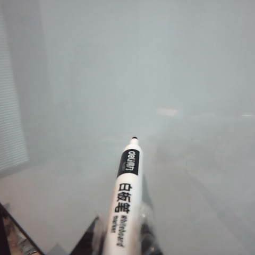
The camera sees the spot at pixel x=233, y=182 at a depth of 0.19 m.
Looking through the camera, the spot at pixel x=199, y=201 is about 0.22 m away.
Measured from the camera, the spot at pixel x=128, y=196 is 0.11 m away.
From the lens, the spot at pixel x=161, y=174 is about 0.25 m away.
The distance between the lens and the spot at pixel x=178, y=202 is 0.24 m.
